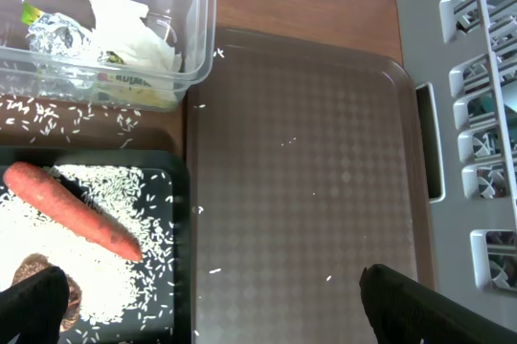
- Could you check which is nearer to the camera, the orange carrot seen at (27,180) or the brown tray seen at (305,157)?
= orange carrot
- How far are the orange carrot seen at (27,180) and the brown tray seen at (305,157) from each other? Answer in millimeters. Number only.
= 278
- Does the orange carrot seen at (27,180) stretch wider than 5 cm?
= No
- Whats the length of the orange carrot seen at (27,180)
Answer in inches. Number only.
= 5.3
